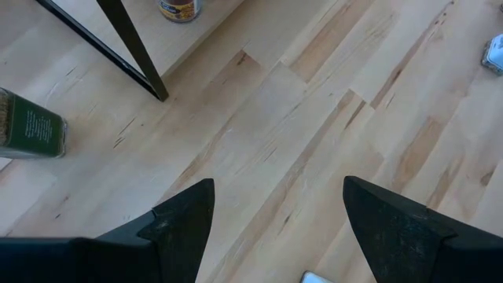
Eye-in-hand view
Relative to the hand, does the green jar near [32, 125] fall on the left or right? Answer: left
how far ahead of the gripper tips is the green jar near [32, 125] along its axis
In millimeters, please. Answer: 100
